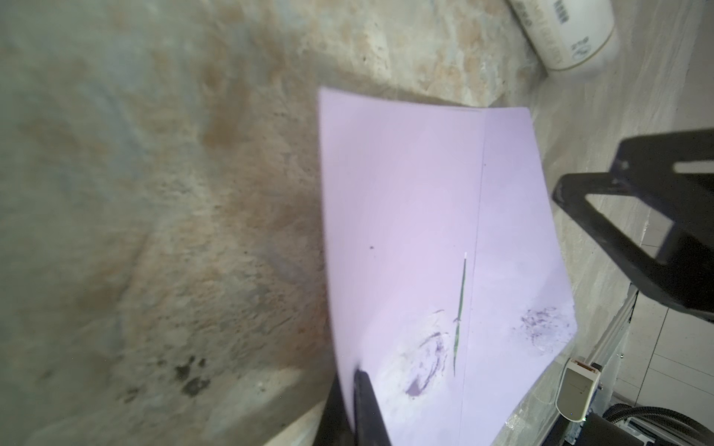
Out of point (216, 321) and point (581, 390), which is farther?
point (581, 390)

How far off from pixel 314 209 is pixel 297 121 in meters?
0.023

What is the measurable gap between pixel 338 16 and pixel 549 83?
0.134 metres

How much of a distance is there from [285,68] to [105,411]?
89 mm

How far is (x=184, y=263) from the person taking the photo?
0.061 metres

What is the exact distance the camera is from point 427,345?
11.8 centimetres

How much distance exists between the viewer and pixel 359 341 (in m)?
0.095

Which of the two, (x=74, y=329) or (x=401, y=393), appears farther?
(x=401, y=393)

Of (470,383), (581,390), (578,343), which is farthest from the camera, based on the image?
(578,343)

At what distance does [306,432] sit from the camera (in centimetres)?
9.3

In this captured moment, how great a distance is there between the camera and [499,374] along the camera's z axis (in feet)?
0.558

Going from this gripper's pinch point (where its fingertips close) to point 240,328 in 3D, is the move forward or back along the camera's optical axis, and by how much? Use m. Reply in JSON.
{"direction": "back", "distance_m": 0.022}

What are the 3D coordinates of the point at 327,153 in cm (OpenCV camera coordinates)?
(-0.5, -2.3, 7.3)

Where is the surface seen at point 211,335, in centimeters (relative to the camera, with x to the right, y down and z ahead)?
(-3.6, 2.5, 6.8)

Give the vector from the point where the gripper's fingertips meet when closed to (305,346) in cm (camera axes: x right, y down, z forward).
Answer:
(-1.3, -1.6, -0.9)

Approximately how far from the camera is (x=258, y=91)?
6.1cm

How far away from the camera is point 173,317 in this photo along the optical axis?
0.062 meters

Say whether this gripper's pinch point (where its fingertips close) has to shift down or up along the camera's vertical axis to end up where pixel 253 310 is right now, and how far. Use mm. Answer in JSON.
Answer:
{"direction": "up", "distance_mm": 31}

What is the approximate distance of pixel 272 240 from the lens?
2.78 inches

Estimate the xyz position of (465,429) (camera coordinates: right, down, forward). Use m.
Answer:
(0.077, 0.115, 0.159)

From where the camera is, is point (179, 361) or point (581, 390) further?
point (581, 390)

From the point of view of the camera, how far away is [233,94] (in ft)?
0.192

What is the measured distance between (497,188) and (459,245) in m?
0.037

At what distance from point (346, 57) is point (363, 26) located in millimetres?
10

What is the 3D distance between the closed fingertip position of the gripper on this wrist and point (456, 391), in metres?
0.087

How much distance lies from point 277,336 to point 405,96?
0.085 m

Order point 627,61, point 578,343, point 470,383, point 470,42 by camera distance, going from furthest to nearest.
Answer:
point 578,343 → point 627,61 → point 470,383 → point 470,42
